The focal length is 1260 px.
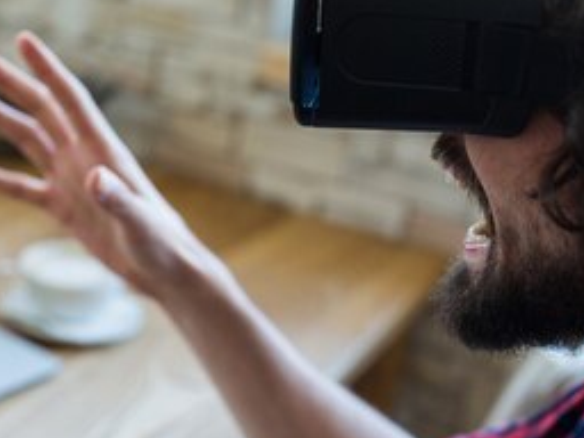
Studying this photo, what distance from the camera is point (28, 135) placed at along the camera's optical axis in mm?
1278

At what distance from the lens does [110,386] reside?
1.41m

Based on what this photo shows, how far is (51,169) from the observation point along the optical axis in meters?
1.28

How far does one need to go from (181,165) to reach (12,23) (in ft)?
1.37

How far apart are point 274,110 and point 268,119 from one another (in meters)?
0.02

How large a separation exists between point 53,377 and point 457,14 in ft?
2.44

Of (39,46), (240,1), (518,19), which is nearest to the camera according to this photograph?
(518,19)

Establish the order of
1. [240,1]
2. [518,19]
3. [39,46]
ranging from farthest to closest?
[240,1], [39,46], [518,19]

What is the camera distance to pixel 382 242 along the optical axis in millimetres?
2043

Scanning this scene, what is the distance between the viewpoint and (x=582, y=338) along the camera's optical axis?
3.02 feet

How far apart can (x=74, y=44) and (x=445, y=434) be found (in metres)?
0.94

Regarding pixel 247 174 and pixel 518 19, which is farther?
pixel 247 174

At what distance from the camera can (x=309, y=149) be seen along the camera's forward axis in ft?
6.84

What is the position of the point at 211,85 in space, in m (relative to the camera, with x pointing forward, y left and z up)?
(2.13, 0.14, 0.22)

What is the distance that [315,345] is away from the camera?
1614 mm

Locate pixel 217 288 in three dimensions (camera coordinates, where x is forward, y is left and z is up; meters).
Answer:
(1.22, 0.07, -0.07)

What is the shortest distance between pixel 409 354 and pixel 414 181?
0.30 m

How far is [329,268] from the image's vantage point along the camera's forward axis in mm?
1897

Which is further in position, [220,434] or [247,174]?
[247,174]

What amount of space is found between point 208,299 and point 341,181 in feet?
2.90

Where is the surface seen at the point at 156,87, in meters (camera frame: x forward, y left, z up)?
(2.17, 0.23, 0.23)

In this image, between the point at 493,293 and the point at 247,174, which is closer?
the point at 493,293

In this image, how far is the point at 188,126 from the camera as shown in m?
2.15
